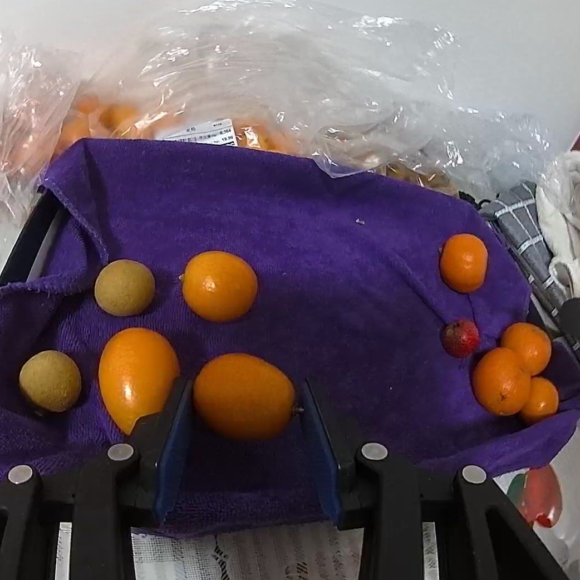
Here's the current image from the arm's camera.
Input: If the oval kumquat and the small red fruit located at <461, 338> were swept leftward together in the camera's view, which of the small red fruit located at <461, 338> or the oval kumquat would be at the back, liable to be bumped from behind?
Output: the small red fruit
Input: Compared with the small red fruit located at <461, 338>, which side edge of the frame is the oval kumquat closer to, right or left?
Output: left
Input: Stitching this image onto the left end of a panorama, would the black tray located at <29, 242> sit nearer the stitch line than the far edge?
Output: no
